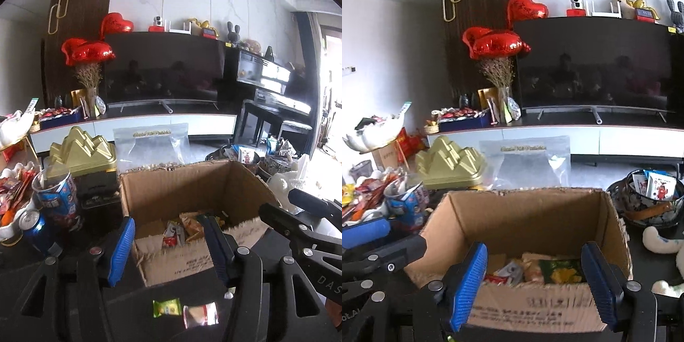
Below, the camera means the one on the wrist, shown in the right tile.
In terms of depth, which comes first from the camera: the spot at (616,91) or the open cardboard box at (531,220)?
The open cardboard box at (531,220).

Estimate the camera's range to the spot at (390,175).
About 21.7 inches.

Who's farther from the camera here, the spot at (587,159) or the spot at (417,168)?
The spot at (587,159).

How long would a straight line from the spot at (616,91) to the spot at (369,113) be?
About 100.4 inches.

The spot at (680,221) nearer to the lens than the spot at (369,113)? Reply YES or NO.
YES.

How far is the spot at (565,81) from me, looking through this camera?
About 55.1 inches.

